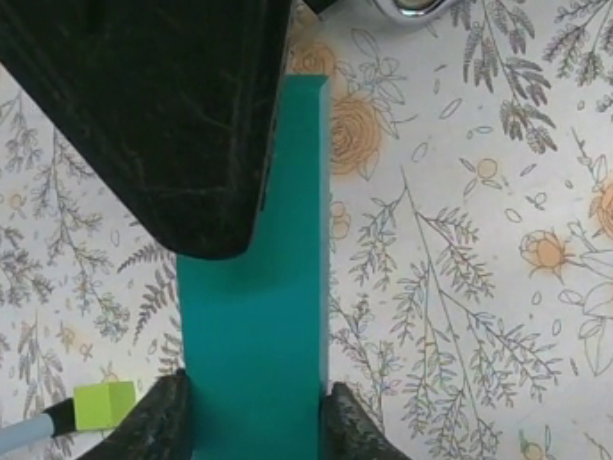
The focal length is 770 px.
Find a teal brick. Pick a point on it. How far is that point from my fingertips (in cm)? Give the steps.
Where the fingertips would meet: pixel (254, 399), depth ≈ 14.9 cm
Teal brick: pixel (255, 350), depth ≈ 13.5 cm
Forward = object depth - fingertip depth = 13.5 - 14.9 = -1.4 cm
Right of the fingertips ≈ 0.0 cm
Down from the fingertips ≈ -1.0 cm
Total distance = √(forward² + right² + down²) = √((-1.4)² + 0.0² + (-1.0)²) = 1.7 cm
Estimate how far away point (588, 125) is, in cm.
34.2
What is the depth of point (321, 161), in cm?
12.0
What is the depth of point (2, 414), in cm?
48.0
